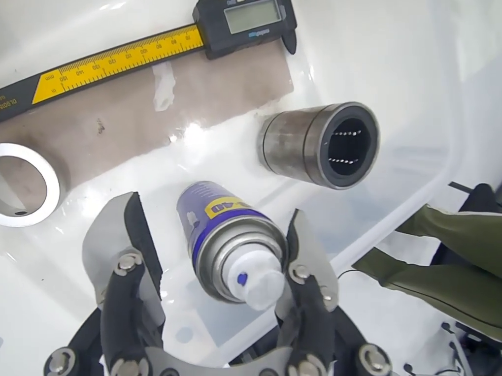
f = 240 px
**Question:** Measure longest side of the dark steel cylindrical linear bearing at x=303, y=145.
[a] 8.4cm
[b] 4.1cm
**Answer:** a

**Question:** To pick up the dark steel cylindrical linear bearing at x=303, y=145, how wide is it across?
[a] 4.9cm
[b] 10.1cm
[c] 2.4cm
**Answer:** a

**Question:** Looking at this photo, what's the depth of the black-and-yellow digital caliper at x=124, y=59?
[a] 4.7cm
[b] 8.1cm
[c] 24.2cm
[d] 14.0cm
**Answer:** d

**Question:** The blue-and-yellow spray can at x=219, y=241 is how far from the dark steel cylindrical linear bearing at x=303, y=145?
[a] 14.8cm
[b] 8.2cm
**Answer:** b

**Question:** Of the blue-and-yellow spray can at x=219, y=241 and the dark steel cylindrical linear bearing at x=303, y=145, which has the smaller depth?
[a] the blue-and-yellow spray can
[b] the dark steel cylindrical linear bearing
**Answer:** a

